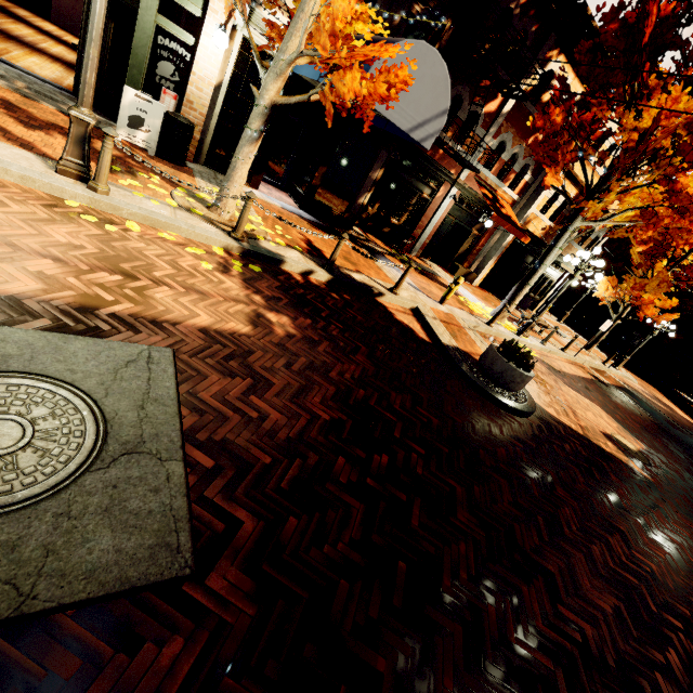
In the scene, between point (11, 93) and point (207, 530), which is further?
point (11, 93)

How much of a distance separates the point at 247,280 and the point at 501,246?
48.4 ft

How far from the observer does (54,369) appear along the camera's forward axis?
258 centimetres

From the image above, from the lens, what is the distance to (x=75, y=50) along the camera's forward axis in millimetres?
12953

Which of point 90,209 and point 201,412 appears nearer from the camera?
point 201,412

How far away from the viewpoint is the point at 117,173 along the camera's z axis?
19.2 ft

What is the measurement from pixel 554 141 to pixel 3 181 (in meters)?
14.2

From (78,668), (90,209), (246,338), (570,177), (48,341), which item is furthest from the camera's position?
(570,177)

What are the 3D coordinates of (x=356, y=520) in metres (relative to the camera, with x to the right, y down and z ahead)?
(0.09, 1.45, 2.89)

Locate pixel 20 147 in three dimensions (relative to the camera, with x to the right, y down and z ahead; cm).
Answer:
(-456, -278, 484)

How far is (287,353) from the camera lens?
435 centimetres

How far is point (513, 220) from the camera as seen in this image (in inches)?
589

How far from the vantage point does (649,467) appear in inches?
328

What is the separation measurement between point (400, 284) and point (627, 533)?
20.0 ft

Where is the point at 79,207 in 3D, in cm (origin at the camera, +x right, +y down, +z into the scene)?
(-356, -185, 462)

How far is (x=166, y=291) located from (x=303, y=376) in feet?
6.24

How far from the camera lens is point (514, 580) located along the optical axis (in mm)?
3246

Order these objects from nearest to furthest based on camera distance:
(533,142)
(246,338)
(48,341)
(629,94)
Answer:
(48,341) → (246,338) → (629,94) → (533,142)

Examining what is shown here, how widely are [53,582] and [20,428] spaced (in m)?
0.99

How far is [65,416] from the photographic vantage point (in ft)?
7.72

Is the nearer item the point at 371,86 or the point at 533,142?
the point at 371,86

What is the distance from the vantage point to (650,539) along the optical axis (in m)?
5.32

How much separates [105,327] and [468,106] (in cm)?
1374
